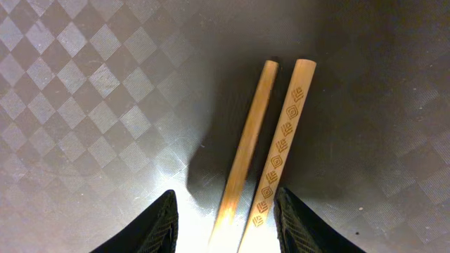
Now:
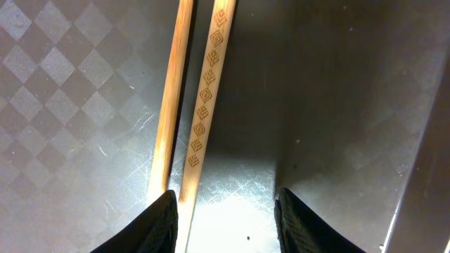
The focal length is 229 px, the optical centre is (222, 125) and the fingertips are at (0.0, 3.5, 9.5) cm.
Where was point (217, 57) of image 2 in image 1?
[291, 129]
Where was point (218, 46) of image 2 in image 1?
[293, 119]
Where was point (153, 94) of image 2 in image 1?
[222, 153]
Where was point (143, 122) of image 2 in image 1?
[208, 178]
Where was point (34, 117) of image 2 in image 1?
[107, 164]
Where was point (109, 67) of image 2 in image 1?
[183, 127]
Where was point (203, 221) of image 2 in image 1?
out of view
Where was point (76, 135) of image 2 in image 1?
[144, 185]
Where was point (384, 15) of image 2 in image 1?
out of view
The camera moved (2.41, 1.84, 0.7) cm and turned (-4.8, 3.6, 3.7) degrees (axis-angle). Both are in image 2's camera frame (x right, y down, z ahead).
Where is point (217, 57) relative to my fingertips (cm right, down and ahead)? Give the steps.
Same point in image 1: (291, 129)
Lens distortion: small
With the camera's turn undone = (291, 129) rotated by (4.8, -3.6, -3.7) degrees = (275, 106)
Disparity in x = 275 - 217 = 58 px
Pixels from centre = 275 - 222 = 53 px
Depth = (focal length · move right - pixels from centre · move ahead) / disparity = (229 · 2.41 - 53 · 0.7) / 58 = (551.89 - 37.1) / 58 = 514.79 / 58 = 8.9 cm
Right of the camera = (x - centre x) · depth / focal length = (217 - 222) · 8.9 / 229 = -0.2 cm
Down from the camera = (y - centre y) · depth / focal length = (57 - 125) · 8.9 / 229 = -2.6 cm
Offset = (right, down, depth) - fingertips = (-0.2, -2.6, 8.9) - (0.0, 3.5, 9.5) = (-0.2, -6.1, -0.6) cm
Is that point where the fingertips would close? no
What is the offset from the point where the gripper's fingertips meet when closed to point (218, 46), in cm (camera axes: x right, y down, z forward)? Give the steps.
Same point in image 1: (293, 119)
Lens distortion: small
With the camera's turn undone = (293, 119) rotated by (4.8, -3.6, -3.7) degrees = (277, 96)
Disparity in x = 277 - 218 = 59 px
Pixels from centre = 277 - 222 = 55 px
Depth = (focal length · move right - pixels from centre · move ahead) / disparity = (229 · 2.41 - 55 · 0.7) / 59 = (551.89 - 38.5) / 59 = 513.39 / 59 = 8.7 cm
Right of the camera = (x - centre x) · depth / focal length = (218 - 222) · 8.7 / 229 = -0.2 cm
Down from the camera = (y - centre y) · depth / focal length = (46 - 125) · 8.7 / 229 = -3.0 cm
Offset = (right, down, depth) - fingertips = (-0.2, -3.0, 8.7) - (0.0, 3.5, 9.5) = (-0.2, -6.5, -0.8) cm
Is that point where the fingertips would close? no
